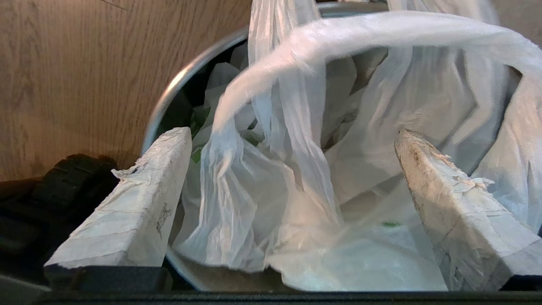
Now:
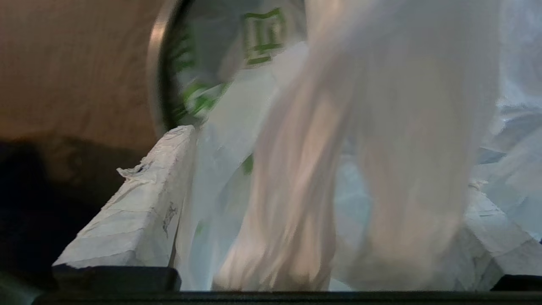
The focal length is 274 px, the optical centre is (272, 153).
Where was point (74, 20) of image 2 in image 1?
[163, 53]
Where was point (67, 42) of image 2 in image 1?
[156, 72]
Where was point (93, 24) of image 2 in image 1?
[178, 57]
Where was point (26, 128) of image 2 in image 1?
[116, 144]
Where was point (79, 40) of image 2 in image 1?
[165, 70]
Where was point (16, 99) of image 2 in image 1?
[112, 119]
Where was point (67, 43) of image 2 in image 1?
[155, 73]
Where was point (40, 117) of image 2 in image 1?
[127, 136]
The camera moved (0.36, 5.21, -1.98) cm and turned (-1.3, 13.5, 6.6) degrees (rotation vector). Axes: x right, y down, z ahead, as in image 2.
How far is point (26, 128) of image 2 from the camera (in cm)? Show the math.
Match in image 1: (116, 144)
Lens distortion: small
With the camera's turn undone = (116, 144) rotated by (1.3, -13.5, -6.6) degrees = (15, 161)
Shift in y = 161 - 128 = 33 px
Pixels from centre = 161 - 153 = 8 px
Depth = (focal length · move down - pixels from centre · move ahead) / shift = (274 · 5.21 - 8 · (-1.98)) / 33 = (1427.54 - (-15.84)) / 33 = 1443.38 / 33 = 43.7 cm
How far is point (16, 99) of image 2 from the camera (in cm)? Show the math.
Match in image 1: (112, 119)
Lens distortion: small
With the camera's turn undone = (112, 119) rotated by (1.3, -13.5, -6.6) degrees = (5, 132)
Shift in y = 132 - 99 = 33 px
Pixels from centre = 132 - 153 = -21 px
Depth = (focal length · move down - pixels from centre · move ahead) / shift = (274 · 5.21 - (-21) · (-1.98)) / 33 = (1427.54 - 41.58) / 33 = 1385.96 / 33 = 42.0 cm
